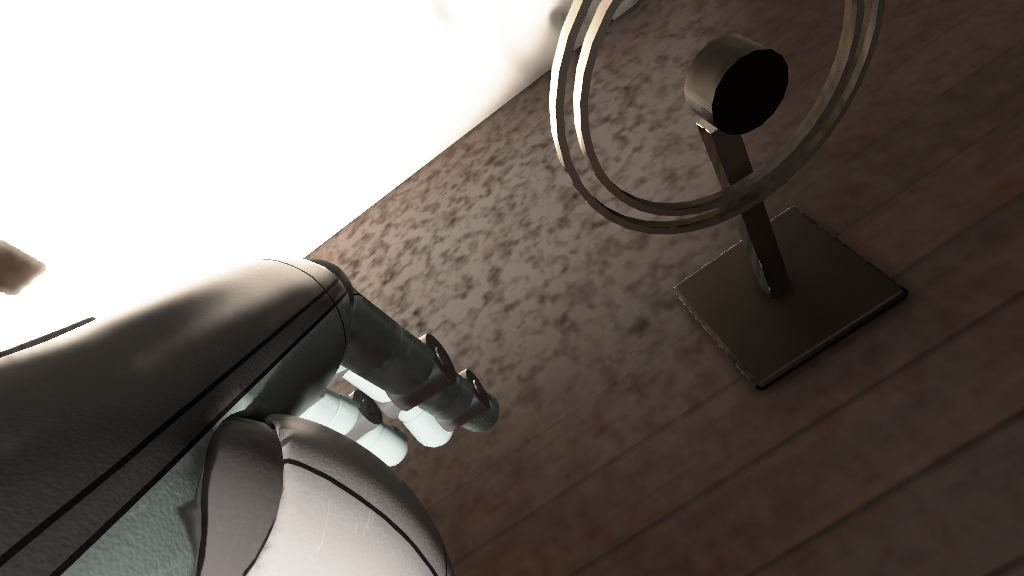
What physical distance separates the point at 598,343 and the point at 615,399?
146mm

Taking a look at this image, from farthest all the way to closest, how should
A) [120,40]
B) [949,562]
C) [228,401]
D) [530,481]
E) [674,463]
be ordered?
[120,40], [530,481], [674,463], [949,562], [228,401]

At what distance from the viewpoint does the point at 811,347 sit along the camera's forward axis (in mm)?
1006

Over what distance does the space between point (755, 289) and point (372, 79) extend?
54.87 inches

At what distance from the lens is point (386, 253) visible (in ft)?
6.36

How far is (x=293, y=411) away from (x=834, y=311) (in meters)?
1.10

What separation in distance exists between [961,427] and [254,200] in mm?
2013

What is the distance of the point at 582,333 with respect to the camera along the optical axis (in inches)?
51.81

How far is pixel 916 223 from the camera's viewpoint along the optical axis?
1063 millimetres

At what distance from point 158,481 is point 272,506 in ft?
0.05

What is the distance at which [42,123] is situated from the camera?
169.7 cm

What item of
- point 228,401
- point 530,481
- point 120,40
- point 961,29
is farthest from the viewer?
point 120,40

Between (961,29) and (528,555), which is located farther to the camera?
(961,29)

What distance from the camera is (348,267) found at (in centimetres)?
201.4

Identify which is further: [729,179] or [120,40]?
[120,40]

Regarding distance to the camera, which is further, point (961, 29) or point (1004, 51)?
point (961, 29)

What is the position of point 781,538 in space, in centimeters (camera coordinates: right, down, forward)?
(41.0, 38.1, 88.8)

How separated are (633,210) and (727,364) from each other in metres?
0.51

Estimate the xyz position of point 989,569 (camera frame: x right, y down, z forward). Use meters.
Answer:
(0.613, 0.361, 0.750)

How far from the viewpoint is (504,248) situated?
1.63 meters

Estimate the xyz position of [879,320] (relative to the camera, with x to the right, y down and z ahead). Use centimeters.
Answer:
(62.8, 5.6, 99.8)

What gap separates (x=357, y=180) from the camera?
2.11 meters

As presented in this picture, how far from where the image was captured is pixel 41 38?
1578 mm
